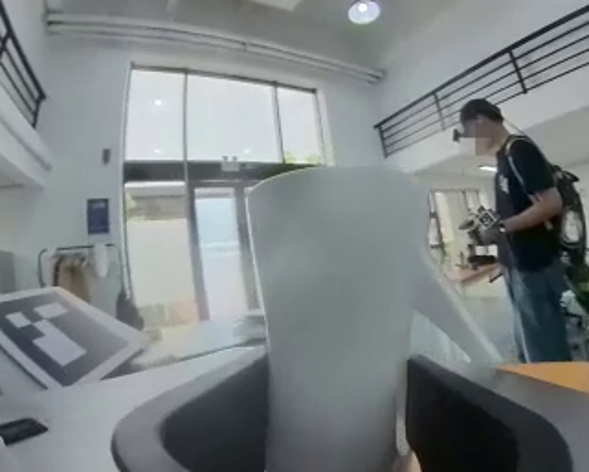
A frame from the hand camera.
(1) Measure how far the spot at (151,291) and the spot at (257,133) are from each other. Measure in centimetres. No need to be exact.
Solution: About 408 cm
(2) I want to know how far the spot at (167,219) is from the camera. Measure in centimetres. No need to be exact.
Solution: About 532 cm
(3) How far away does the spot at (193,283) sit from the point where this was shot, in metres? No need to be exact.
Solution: About 5.45 m
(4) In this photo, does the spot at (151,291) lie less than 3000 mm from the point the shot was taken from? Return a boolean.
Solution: False
